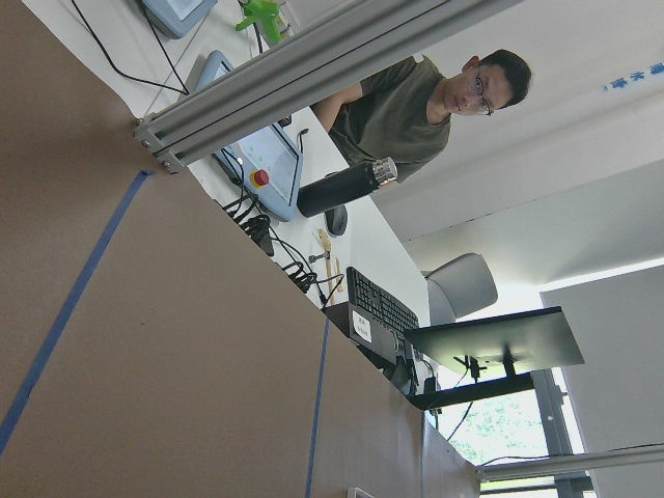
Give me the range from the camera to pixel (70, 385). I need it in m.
0.396 m.

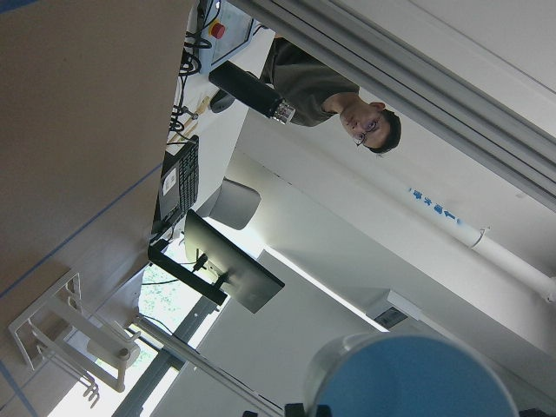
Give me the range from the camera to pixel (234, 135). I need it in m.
1.543 m.

